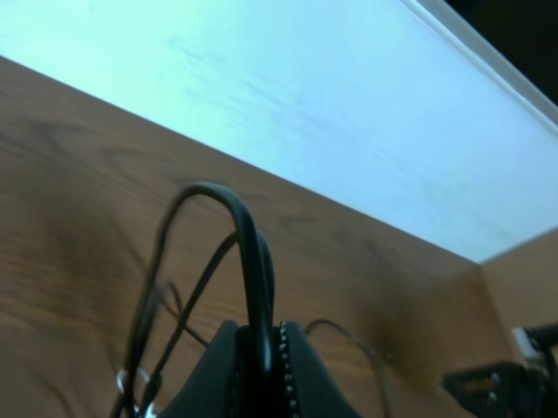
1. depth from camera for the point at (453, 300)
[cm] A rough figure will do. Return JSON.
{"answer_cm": 89}
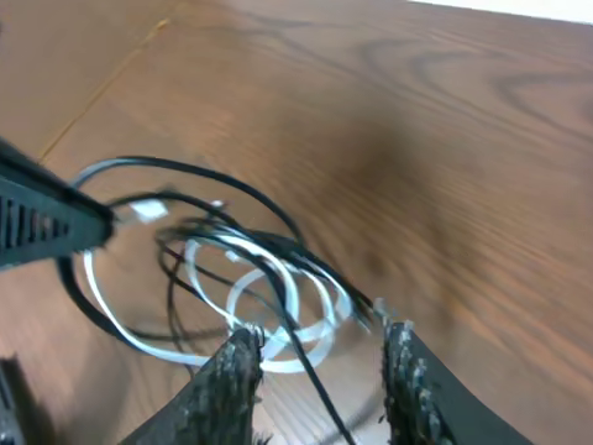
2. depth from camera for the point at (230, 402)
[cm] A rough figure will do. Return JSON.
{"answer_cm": 8}
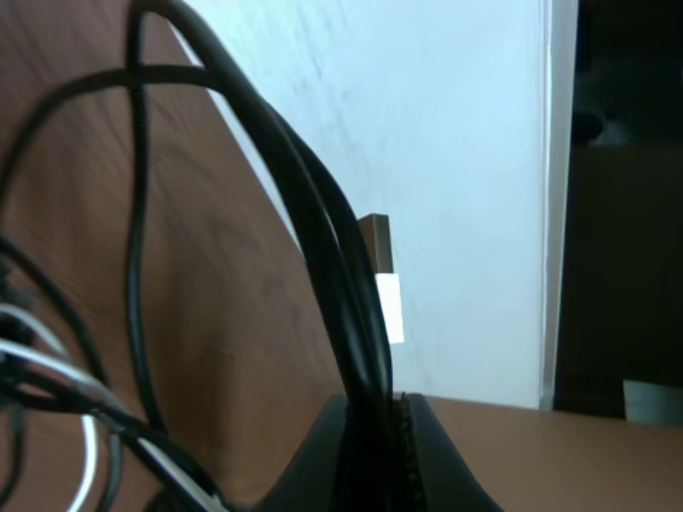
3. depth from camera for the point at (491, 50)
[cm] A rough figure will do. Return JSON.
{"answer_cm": 40}
